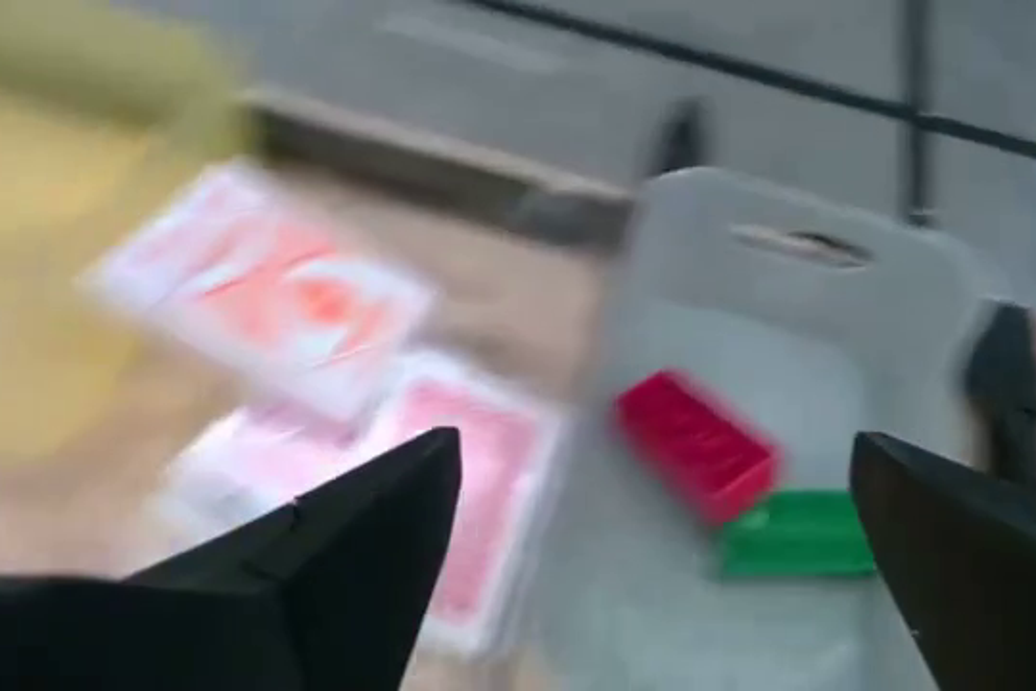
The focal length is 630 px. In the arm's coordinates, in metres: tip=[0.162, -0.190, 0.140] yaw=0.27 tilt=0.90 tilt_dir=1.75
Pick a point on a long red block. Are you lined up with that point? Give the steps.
Long red block: pixel (718, 463)
Spot straight below the gripper: (580, 598)
Error right in the picture ≈ 0.047 m
Error up in the picture ≈ 0.041 m
Picture right, in the arm's axes = (cos(yaw), sin(yaw)) = (cos(0.27), sin(0.27)) = (0.964, 0.267)
Picture up, in the arm's axes = (-sin(yaw), cos(yaw)) = (-0.267, 0.964)
Move = error right × picture right + error up × picture up = 0.047 × (0.964, 0.267) + 0.041 × (-0.267, 0.964) = (0.034, 0.052) m
New position = tip + move = (0.162, -0.190) + (0.034, 0.052) = (0.196, -0.138) m
Length of the move = √(0.034² + 0.052²) = 0.062 m
Lined up (within 0.02 m)? 0.062 ≥ 0.02, so no
